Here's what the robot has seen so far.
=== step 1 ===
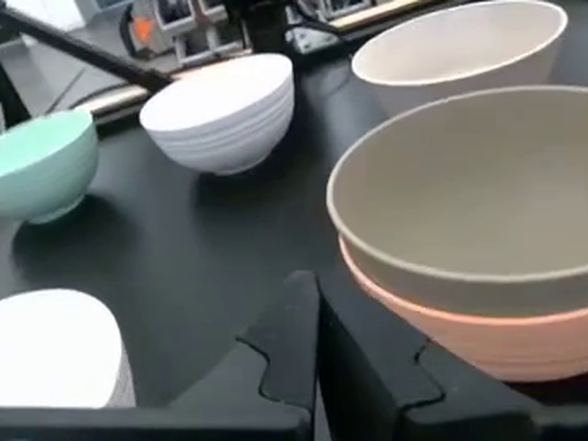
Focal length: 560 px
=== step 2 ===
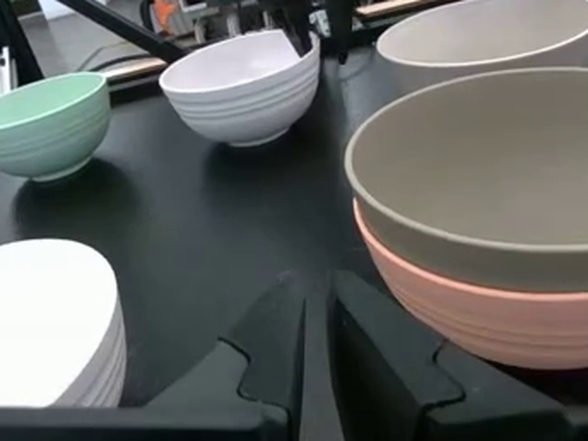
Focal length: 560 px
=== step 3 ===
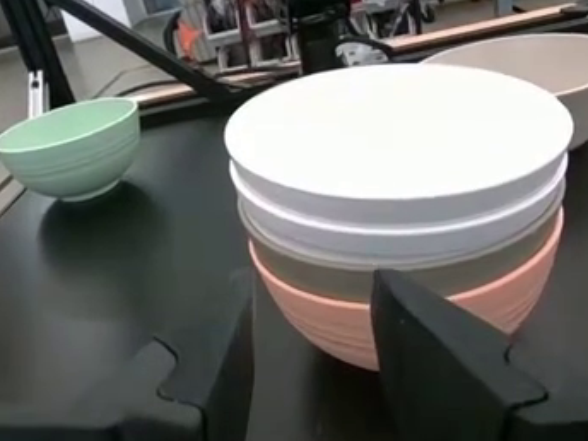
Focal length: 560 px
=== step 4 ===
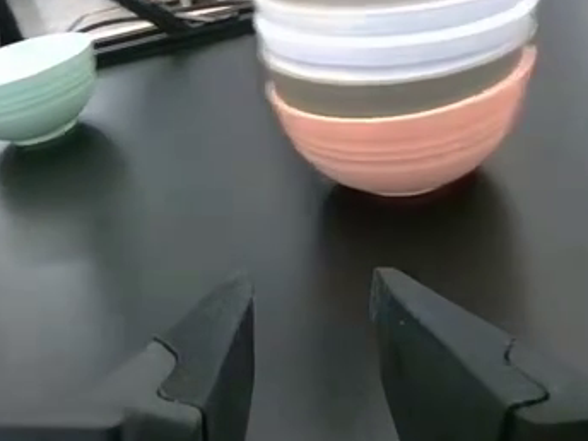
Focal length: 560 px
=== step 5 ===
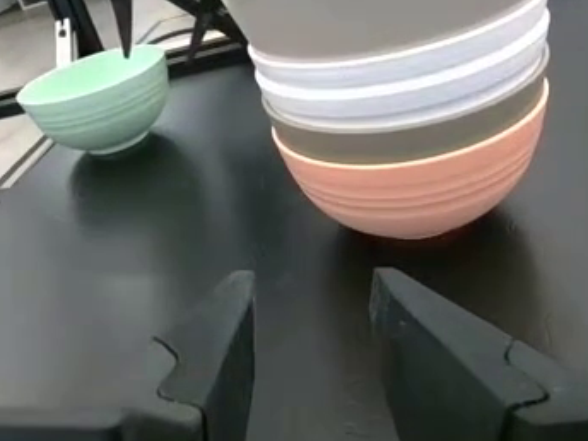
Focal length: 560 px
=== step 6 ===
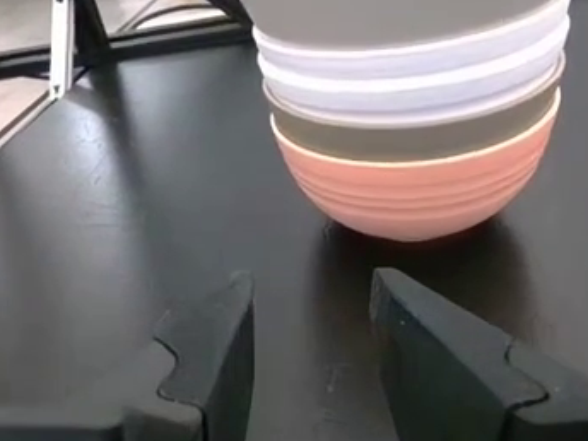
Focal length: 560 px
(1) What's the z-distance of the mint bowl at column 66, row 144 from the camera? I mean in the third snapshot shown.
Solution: about 19.3 in
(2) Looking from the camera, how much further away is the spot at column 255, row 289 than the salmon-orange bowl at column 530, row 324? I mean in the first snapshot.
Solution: about 7.0 in
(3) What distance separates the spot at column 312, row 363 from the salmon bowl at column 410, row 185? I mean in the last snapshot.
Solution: about 3.7 in
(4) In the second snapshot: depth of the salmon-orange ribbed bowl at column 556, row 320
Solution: about 7.4 in
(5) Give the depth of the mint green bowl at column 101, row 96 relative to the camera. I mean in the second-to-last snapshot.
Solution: about 18.6 in
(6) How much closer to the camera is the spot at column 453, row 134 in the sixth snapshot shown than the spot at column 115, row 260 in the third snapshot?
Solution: 8.1 in
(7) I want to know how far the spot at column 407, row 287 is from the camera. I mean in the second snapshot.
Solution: about 8.4 in
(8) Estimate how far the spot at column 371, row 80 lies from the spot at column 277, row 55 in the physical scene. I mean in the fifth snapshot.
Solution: about 1.8 in
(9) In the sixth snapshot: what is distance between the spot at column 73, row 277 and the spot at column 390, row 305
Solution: about 11.7 in
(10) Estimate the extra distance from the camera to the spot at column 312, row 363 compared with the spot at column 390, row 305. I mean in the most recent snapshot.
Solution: about 6.7 in
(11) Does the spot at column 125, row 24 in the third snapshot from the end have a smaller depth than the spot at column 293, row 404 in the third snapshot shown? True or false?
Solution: false
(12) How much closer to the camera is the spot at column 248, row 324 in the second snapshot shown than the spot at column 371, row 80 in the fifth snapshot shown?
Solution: 6.1 in
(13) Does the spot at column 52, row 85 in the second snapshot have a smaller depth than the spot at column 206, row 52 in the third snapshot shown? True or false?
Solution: true
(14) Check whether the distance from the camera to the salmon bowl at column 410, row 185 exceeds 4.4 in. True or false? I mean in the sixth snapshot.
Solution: true
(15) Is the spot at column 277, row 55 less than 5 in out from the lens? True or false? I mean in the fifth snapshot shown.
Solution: false
